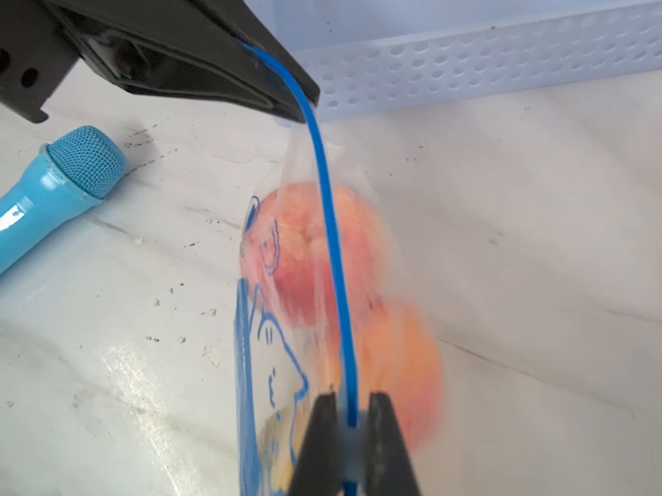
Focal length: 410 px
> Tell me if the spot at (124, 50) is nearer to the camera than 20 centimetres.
Yes.
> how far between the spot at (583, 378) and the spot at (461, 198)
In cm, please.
12.1 centimetres.
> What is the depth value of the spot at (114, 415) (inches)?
10.7 inches.
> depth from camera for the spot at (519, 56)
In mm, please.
241 millimetres.
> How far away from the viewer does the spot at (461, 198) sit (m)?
0.278 metres.
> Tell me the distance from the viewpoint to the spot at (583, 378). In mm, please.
244 millimetres.
